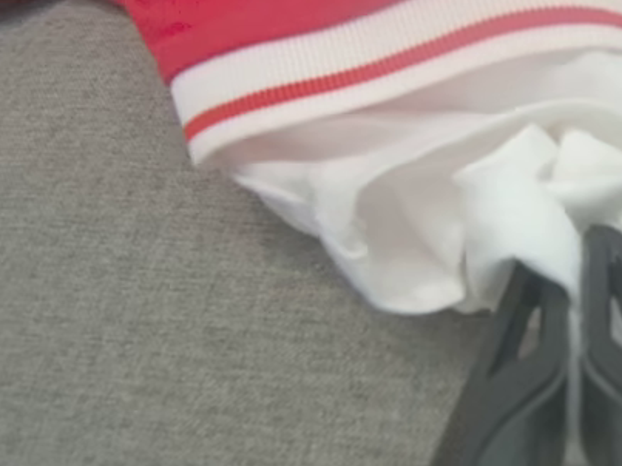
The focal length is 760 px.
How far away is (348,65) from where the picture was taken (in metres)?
0.126

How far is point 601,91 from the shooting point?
11.0 centimetres

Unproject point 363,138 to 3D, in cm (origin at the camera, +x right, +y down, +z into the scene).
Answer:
(0.8, -1.5, 12.4)

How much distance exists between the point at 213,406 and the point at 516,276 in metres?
0.072

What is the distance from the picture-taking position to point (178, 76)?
14.4 centimetres

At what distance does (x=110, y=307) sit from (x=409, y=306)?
7.0 centimetres

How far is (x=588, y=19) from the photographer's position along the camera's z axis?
11.2cm

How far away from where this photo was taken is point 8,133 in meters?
0.209

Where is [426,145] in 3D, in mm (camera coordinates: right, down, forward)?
(17, -13, 116)

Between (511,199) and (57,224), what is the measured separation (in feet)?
0.380

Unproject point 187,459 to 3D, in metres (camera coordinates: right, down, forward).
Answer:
(-0.019, 0.038, 0.142)

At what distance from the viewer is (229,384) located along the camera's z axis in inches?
5.74

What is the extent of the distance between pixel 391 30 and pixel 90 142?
93 mm

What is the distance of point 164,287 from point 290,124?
5.1 cm

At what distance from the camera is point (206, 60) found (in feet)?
0.461

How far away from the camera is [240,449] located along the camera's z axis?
0.139 m

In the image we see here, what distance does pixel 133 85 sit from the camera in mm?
202
